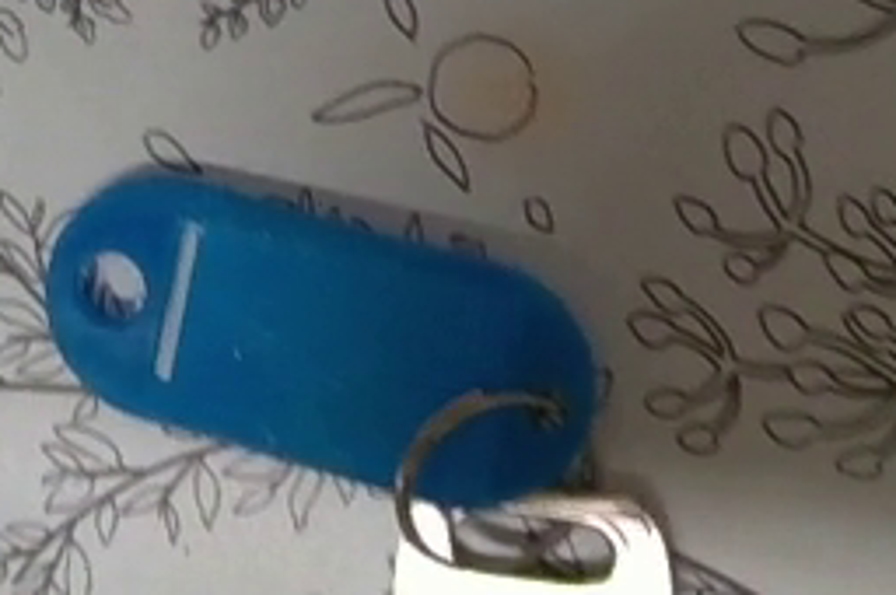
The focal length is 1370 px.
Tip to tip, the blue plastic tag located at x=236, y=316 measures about 1.9 inches.
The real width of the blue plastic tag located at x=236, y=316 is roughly 0.8 inches.
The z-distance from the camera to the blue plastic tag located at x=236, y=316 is 4.7 inches.
